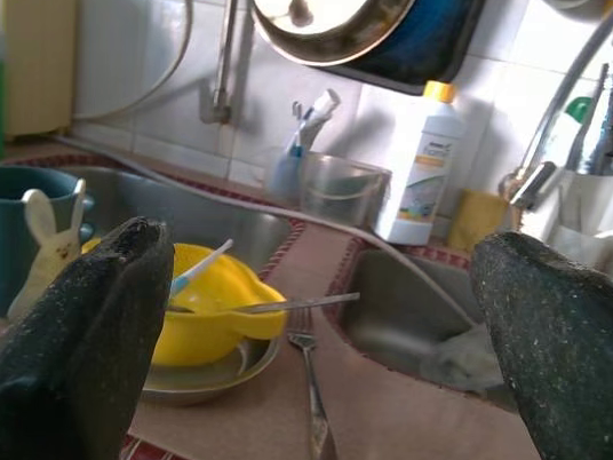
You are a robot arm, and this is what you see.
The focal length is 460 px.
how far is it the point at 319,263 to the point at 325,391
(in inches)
It's about 8.9 inches.
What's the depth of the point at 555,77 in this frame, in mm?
Depth: 647 millimeters.
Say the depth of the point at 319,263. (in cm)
That's 54.1 centimeters.
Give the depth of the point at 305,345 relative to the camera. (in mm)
Depth: 370 millimeters.
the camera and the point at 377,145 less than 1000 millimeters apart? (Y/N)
Y
